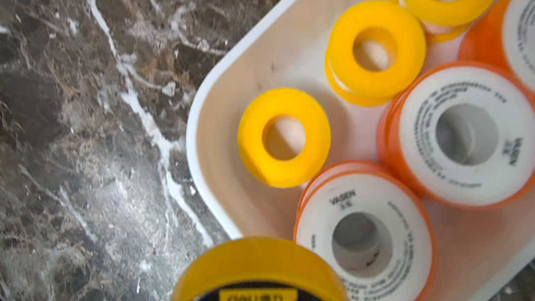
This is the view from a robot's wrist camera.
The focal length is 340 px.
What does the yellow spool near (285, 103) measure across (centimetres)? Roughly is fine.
6 cm

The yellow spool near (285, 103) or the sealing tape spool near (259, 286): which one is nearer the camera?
the sealing tape spool

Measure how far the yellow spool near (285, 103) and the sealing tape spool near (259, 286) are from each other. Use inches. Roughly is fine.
6 in

